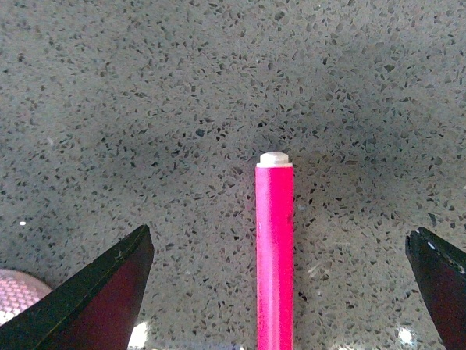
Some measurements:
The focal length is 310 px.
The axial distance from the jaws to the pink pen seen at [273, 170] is 3 cm.
